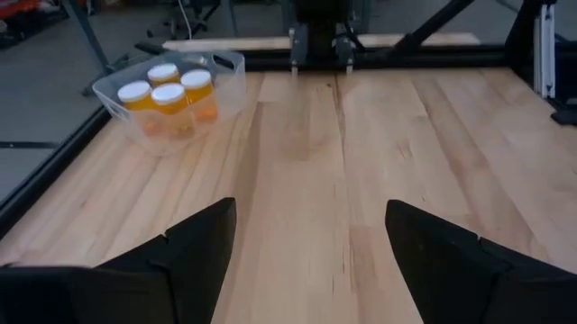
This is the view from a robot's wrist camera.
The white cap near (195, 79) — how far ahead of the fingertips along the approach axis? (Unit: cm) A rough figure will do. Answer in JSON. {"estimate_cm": 36}
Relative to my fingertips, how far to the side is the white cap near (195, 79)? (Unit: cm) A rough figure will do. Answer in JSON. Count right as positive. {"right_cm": -15}
